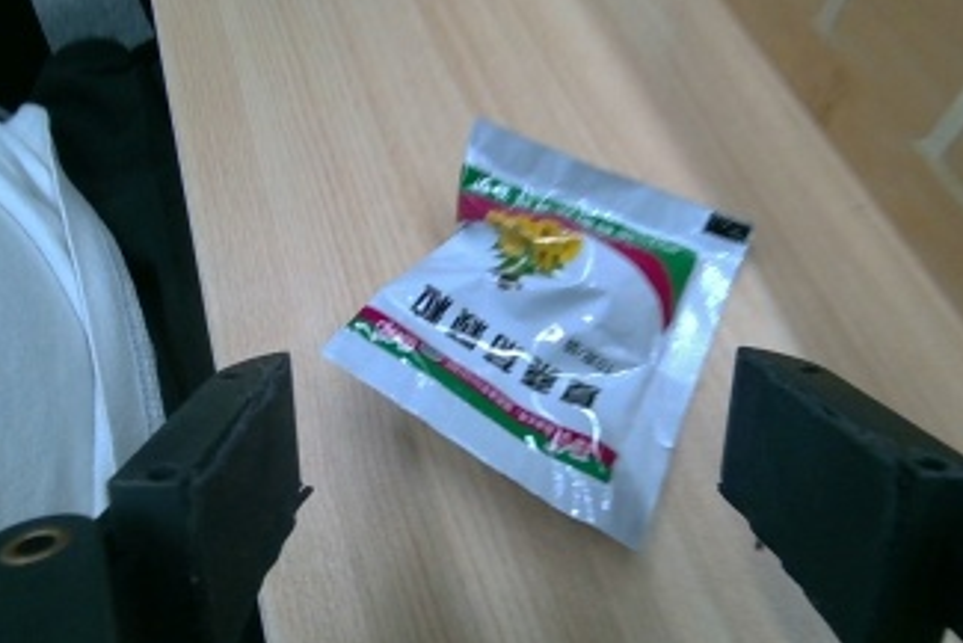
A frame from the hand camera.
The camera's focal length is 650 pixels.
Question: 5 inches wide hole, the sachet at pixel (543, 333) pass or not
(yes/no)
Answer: yes

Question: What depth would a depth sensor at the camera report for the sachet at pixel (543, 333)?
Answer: ~5.4 inches

